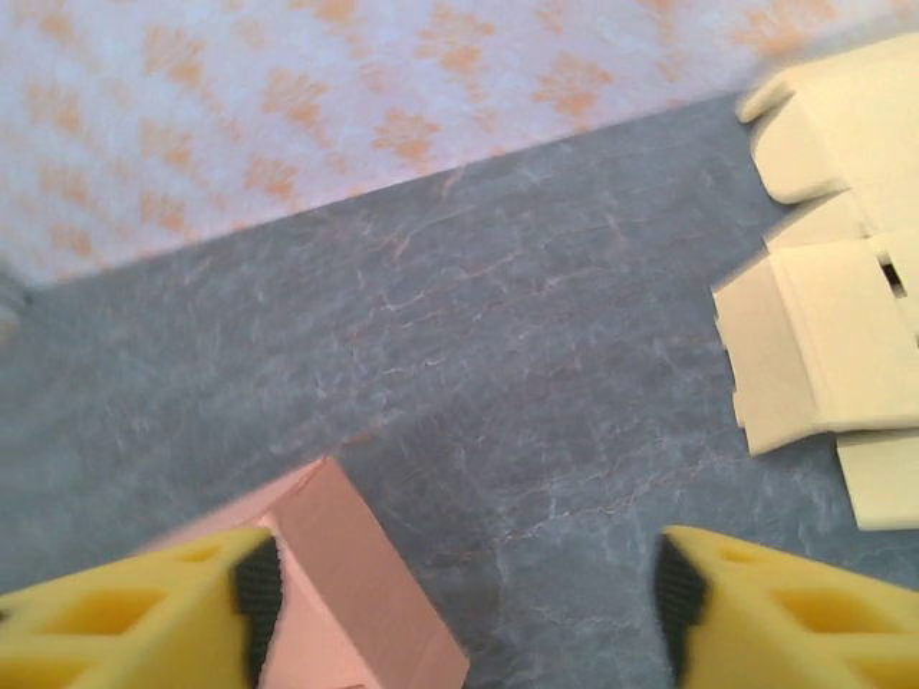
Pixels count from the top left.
alignment move for the box at x=359, y=576 (m)? Just the number. Count right and up as positive.
(-0.038, -0.090)
